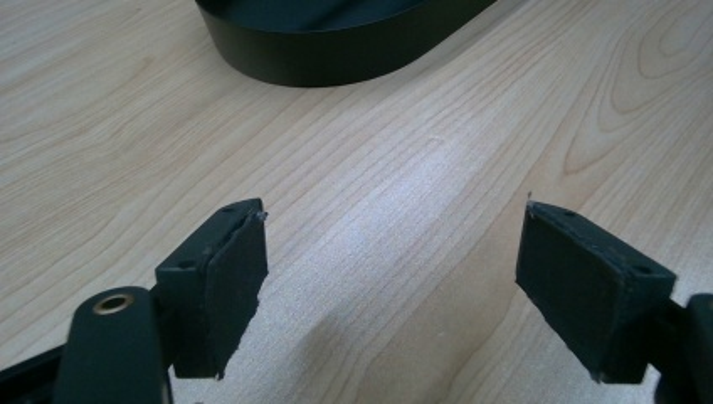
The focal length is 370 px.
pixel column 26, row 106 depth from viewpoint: 8 in.
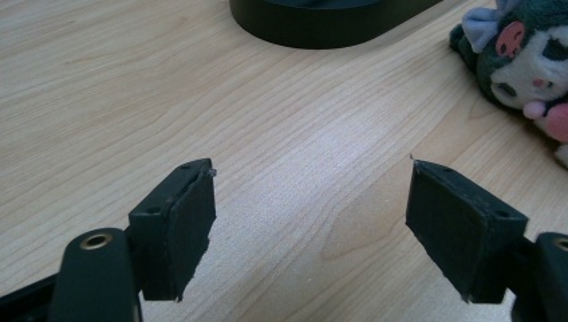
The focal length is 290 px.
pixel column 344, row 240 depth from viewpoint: 5 in.
